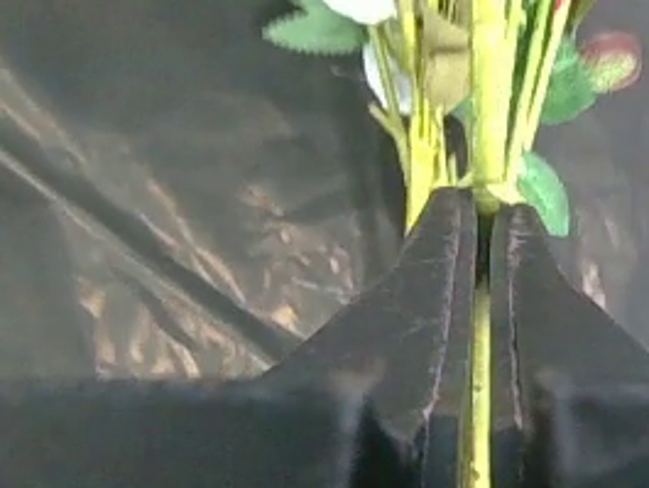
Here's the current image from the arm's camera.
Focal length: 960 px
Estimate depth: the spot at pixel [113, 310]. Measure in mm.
It's roughly 305 millimeters from the lens.
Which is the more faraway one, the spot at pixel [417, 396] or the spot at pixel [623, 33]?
The spot at pixel [623, 33] sits farther back.
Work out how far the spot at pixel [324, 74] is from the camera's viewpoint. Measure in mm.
Maybe 312 millimeters.
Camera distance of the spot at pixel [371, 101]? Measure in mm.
I'd say 318 millimeters.
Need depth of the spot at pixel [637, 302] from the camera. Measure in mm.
About 364 millimeters from the camera.
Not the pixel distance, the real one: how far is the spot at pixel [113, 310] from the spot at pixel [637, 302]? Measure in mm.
Close to 191 millimeters.
